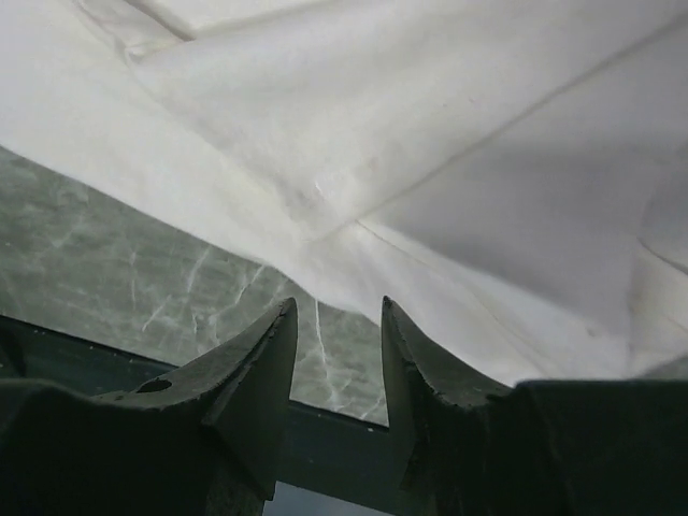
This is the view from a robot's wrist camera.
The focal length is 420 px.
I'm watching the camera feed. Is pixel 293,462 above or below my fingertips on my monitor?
Below.
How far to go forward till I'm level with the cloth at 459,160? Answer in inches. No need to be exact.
Roughly 2 inches.
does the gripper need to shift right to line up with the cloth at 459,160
Yes.
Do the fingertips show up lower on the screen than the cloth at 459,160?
Yes.
